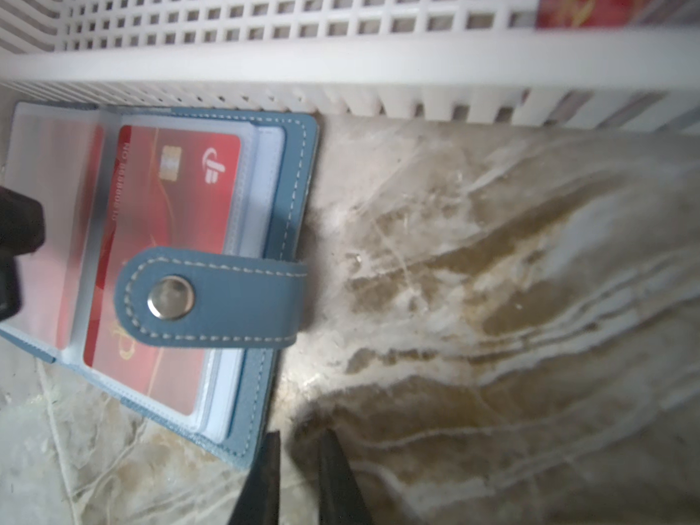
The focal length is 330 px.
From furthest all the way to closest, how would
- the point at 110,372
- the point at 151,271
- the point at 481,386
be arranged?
the point at 110,372
the point at 481,386
the point at 151,271

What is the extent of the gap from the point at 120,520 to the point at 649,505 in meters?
0.160

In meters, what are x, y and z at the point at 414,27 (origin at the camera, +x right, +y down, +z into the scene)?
(0.017, -0.061, 0.096)

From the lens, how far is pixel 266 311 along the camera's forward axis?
83 millimetres

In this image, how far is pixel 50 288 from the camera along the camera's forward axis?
120 mm

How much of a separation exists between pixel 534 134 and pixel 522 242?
0.081 ft

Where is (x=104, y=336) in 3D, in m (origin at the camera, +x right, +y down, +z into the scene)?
(-0.090, 0.025, 0.110)

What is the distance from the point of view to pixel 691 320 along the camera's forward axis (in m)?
0.080

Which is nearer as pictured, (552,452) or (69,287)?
(552,452)

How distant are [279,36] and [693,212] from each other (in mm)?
115

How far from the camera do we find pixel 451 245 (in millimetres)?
92

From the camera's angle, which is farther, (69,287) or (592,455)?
(69,287)

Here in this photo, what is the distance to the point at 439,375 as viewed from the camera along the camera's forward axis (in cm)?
9.1

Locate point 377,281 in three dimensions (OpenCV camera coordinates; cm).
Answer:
(0.7, 0.5, 9.6)

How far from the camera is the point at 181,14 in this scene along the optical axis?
0.115 meters

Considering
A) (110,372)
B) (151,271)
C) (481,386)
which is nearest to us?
(151,271)

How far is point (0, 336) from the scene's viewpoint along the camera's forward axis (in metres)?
0.141

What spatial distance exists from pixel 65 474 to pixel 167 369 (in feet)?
0.271

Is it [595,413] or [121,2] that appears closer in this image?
[595,413]

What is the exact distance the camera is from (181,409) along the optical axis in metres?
0.102

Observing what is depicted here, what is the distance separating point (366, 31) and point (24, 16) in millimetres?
159

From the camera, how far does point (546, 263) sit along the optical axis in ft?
0.285

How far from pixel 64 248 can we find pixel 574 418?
172 millimetres
